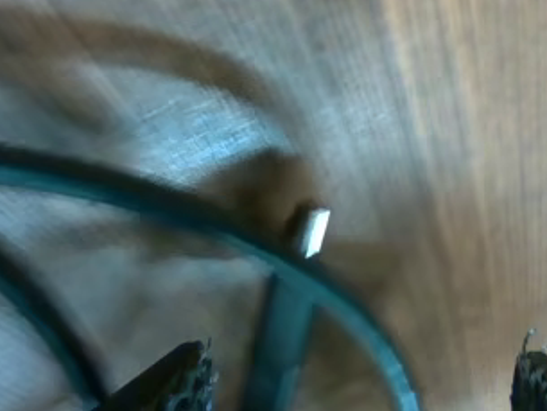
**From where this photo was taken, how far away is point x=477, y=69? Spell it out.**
one hundred thirteen millimetres

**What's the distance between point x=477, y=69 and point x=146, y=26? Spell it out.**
sixty-five millimetres

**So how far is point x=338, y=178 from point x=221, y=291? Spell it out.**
thirty-eight millimetres

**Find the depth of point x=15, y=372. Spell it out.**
one hundred thirty-four millimetres

